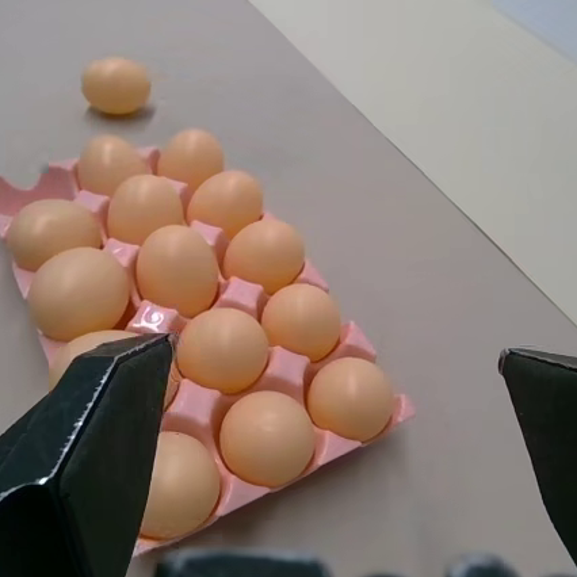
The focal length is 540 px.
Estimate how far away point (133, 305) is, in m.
0.26
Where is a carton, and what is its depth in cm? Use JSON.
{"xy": [45, 184], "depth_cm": 31.5}
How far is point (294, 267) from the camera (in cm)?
28.8
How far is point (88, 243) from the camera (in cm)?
27.9
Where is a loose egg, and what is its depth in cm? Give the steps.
Position in the image: (115, 84)
Edge pixels: (81, 88), (151, 88)
Size in pixels = 151 - 81 = 70 px
Physical size: about 5.0 cm
Distance from the camera = focal length * physical size / size in pixels = 540 * 5.0 / 70 = 38.6 cm
